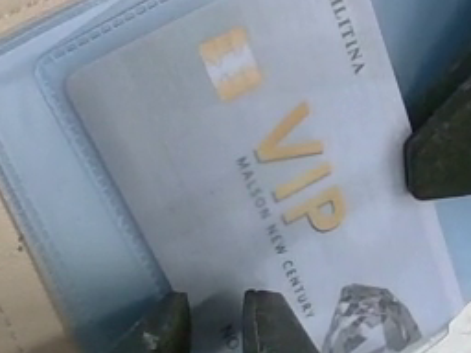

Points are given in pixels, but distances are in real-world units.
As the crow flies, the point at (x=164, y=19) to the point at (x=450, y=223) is 0.079 meters.
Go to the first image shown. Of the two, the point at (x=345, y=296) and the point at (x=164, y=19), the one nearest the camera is the point at (x=164, y=19).
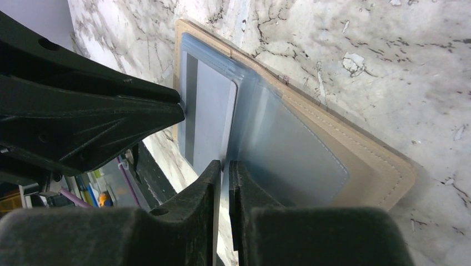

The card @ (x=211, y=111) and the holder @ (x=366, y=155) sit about 0.088 meters from each other.
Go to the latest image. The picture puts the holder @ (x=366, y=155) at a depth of 0.090 meters.
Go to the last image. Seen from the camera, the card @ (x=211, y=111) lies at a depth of 0.146 meters.
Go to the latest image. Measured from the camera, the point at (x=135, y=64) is 0.268 meters away.
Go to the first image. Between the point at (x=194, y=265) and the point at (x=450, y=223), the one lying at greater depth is the point at (x=450, y=223).
